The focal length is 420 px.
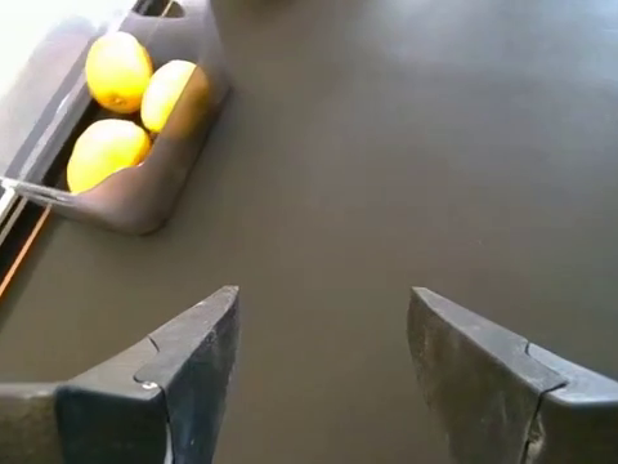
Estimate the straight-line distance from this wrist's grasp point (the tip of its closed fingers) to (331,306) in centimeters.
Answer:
16.8

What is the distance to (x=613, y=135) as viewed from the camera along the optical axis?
29.3 cm

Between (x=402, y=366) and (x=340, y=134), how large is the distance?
0.180m

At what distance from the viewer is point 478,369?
75mm

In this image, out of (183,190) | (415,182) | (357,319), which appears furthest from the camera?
(183,190)

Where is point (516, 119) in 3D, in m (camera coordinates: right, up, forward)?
(0.151, 0.082, 0.312)

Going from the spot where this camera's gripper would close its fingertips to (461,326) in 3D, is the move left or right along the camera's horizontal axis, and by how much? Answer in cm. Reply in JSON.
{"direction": "right", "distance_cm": 2.5}

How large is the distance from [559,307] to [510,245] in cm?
4.5

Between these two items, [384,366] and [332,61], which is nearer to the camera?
[384,366]

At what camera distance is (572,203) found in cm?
27.8

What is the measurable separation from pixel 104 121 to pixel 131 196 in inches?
3.05

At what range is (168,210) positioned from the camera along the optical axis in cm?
32.1

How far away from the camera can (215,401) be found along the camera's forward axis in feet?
0.286

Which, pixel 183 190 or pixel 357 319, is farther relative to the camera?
pixel 183 190

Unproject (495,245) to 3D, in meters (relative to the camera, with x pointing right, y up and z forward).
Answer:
(0.119, -0.009, 0.274)

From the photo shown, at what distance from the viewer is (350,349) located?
0.261 metres

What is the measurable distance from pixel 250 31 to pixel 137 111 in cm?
13.6

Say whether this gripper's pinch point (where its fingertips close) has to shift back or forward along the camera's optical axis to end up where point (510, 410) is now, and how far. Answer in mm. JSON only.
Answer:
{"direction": "back", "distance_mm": 43}

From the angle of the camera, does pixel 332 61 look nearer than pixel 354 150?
No

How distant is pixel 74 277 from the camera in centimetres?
31.9

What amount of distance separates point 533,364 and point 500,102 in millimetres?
299

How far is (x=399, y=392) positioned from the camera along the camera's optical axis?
0.246m

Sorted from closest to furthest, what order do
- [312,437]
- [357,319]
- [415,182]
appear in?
[312,437] < [357,319] < [415,182]

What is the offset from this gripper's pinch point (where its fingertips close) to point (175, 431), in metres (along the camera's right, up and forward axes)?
(-0.025, -0.011, -0.045)

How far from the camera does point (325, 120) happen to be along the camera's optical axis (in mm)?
342

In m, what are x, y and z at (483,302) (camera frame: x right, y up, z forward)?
(0.106, -0.043, 0.260)

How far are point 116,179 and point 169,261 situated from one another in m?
0.077
